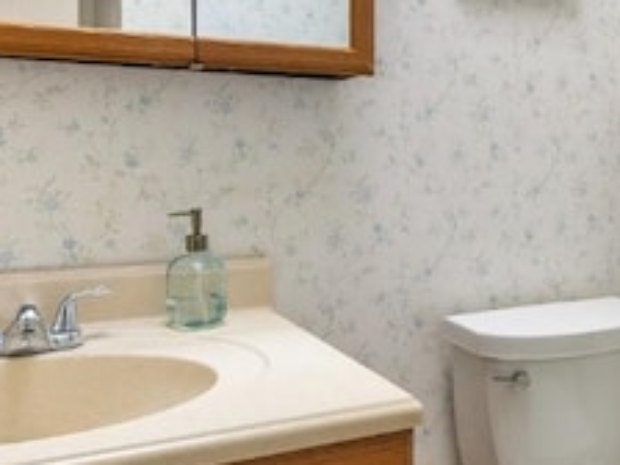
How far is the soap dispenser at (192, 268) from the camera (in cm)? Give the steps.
Opposite edges: (196, 207), (196, 329)
Physical span ≈ 18.1 cm
Apparent span = 329 − 207 = 122 px
Focal length ≈ 770 px
Distance from the camera = focal length × physical span ÷ apparent span = 770 × 18.1 ÷ 122 = 114.2 cm
